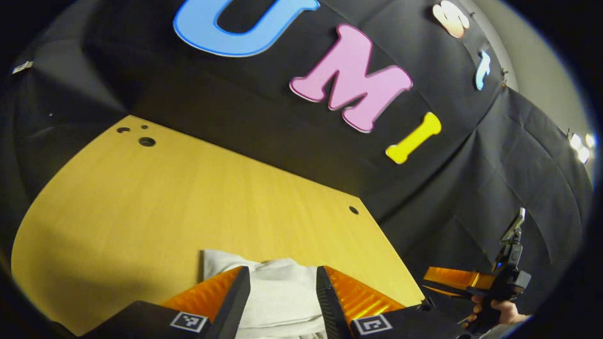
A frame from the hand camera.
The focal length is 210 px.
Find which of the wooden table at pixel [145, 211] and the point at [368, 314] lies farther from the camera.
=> wooden table at pixel [145, 211]
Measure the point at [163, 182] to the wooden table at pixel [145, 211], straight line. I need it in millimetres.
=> 116
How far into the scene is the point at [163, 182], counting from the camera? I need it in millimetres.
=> 416
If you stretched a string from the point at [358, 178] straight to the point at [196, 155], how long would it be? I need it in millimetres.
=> 650
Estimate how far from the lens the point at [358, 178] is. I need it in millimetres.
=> 868
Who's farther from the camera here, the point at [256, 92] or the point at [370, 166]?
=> point at [370, 166]
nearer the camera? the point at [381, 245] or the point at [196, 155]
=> point at [196, 155]
